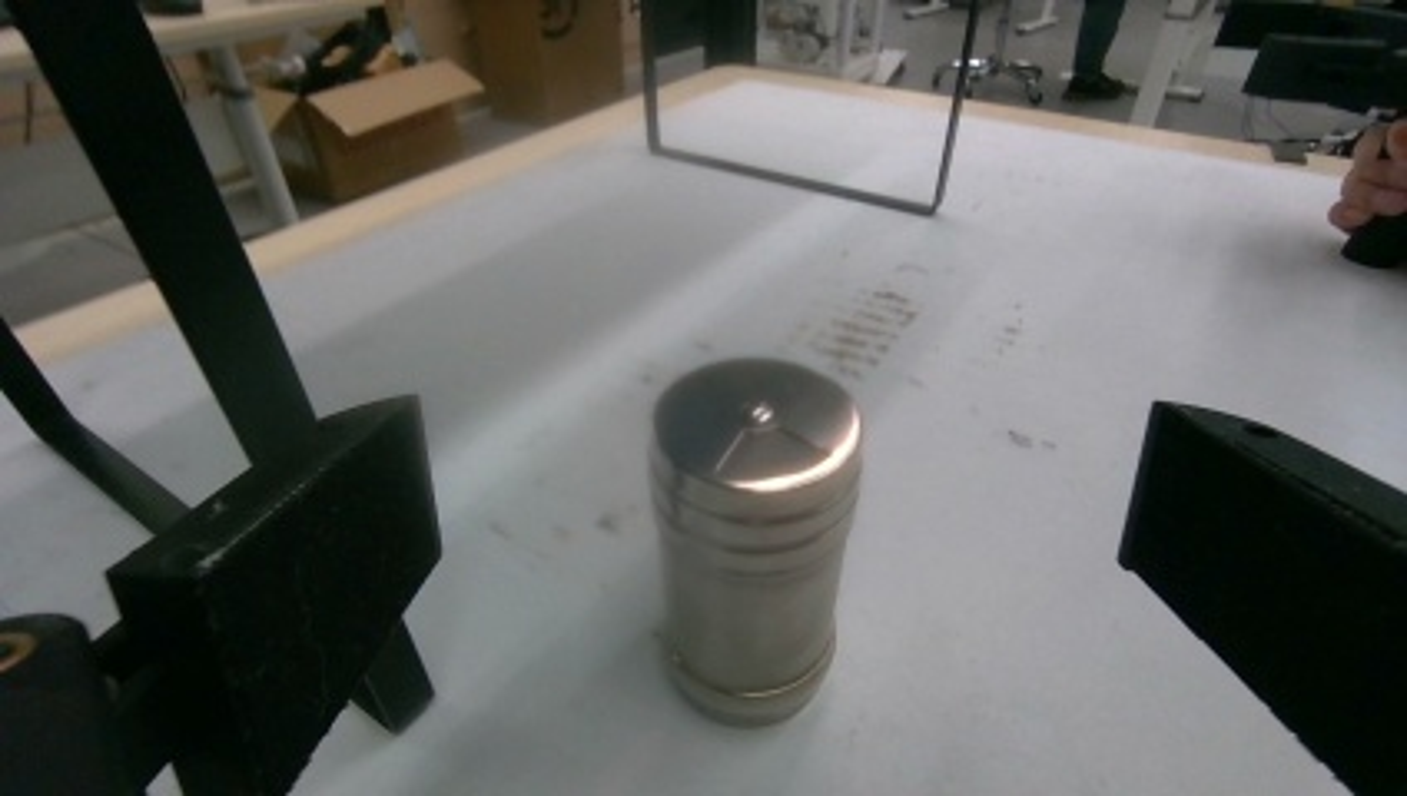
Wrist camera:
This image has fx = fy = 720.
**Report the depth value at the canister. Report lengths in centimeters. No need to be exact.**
13

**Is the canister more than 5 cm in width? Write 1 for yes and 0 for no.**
0

